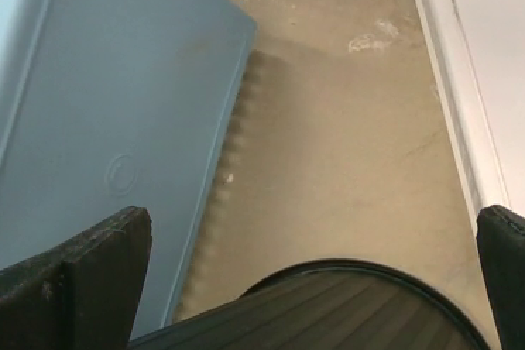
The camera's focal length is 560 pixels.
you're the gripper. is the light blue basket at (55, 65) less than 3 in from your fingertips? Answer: no
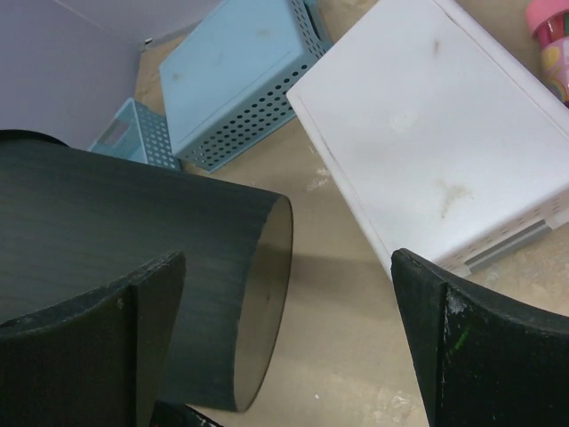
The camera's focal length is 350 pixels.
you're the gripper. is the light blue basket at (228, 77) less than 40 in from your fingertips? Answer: yes
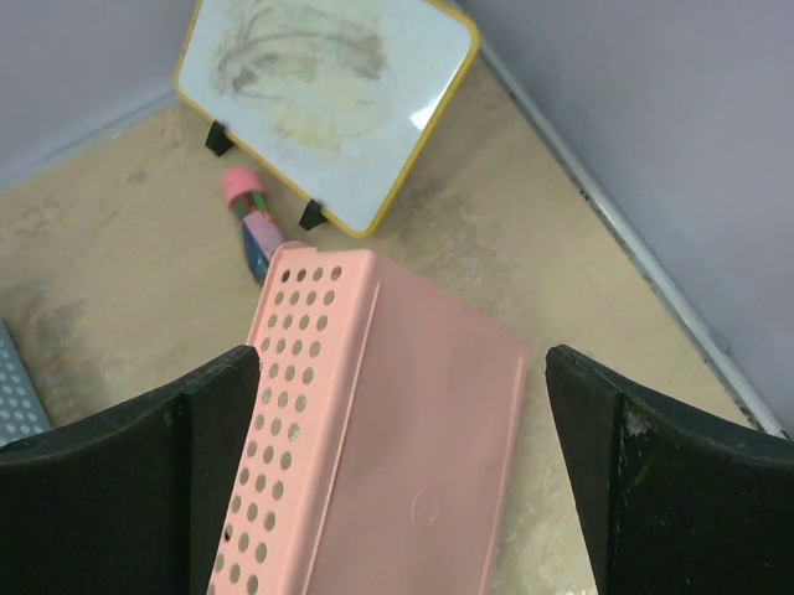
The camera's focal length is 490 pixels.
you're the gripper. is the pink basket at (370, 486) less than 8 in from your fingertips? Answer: yes
